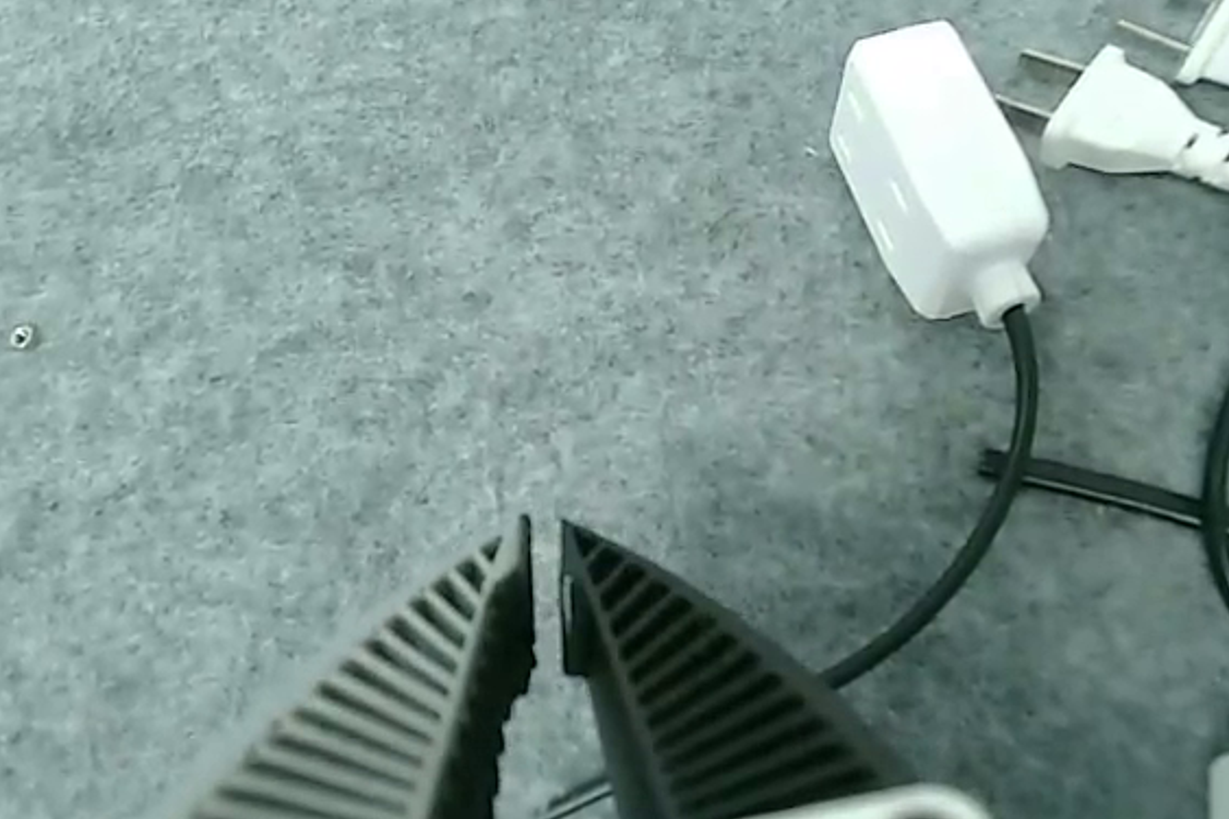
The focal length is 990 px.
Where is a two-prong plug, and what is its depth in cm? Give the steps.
Location: (1120, 121)
Edges: (1134, 174), (1148, 74)
Size in pixels = sqrt((1148 - 1134)^2 + (174 - 74)^2) = 101 px
Real size: about 1.7 cm
Distance from the camera = focal length * real size / size in pixels = 990 * 1.7 / 101 = 16.7 cm
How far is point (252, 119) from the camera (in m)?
0.20
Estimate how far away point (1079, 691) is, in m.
0.16
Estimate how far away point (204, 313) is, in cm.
18.4
